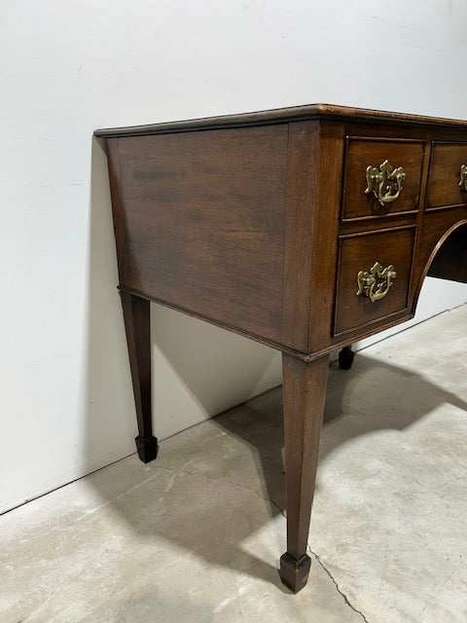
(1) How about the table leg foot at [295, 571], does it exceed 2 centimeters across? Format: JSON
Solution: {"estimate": true}
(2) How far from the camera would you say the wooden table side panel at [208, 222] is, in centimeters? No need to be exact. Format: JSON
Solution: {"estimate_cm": 108}
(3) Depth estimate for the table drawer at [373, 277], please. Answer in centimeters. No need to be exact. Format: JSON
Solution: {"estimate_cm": 103}
